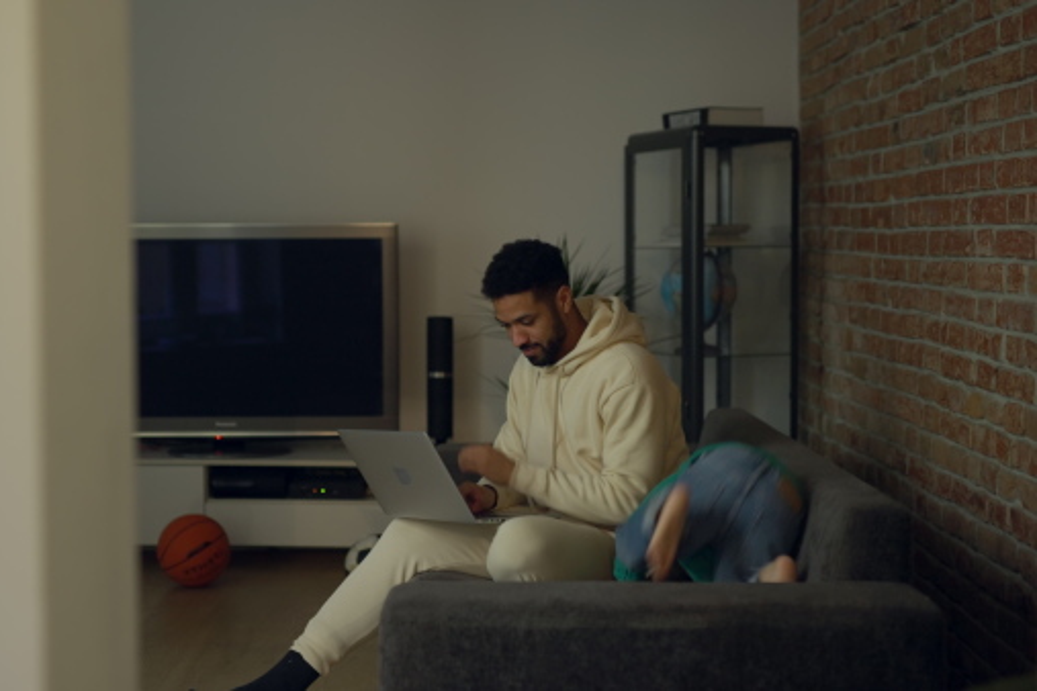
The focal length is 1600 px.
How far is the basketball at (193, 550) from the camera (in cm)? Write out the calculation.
Endpoints: (155, 551), (230, 551)
Physical size ≈ 25.6 cm
Apparent size = 230 - 155 = 75 px
Distance = focal length × physical size / apparent size = 1600 × 25.6 / 75 = 546.1 cm
